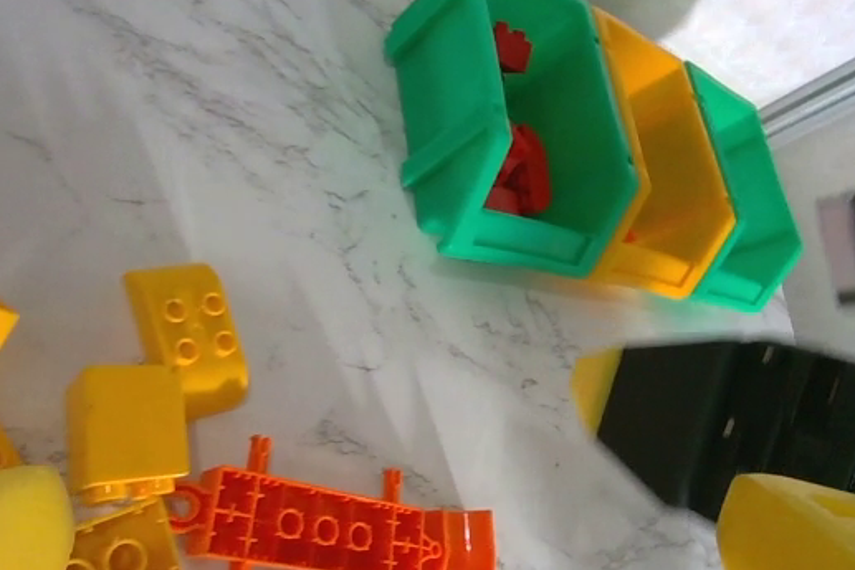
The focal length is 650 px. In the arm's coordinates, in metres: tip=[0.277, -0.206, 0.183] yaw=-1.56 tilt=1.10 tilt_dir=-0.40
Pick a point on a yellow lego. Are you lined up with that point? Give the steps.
Yellow lego: pixel (179, 304)
Where the gripper would land if it went straight down: (100, 553)
Offset right in the picture ~ 0.012 m
Offset up in the picture ~ 0.090 m
Picture right, in the arm's axes = (cos(yaw), sin(yaw)) = (cos(-1.56), sin(-1.56)) = (0.011, -1.000)
Picture up, in the arm's axes = (-sin(yaw), cos(yaw)) = (1.000, 0.011)
Move = offset right * picture right + offset up * picture up = 0.012 * (0.011, -1.000) + 0.090 * (1.000, 0.011) = (0.090, -0.011) m
Target = tip + move = (0.277, -0.206) + (0.090, -0.011) = (0.367, -0.217) m
Distance to move = sqrt(0.090**2 + (-0.011)**2) = 0.091 m
Lined up (within 0.02 m)? 0.091 >= 0.02, so no
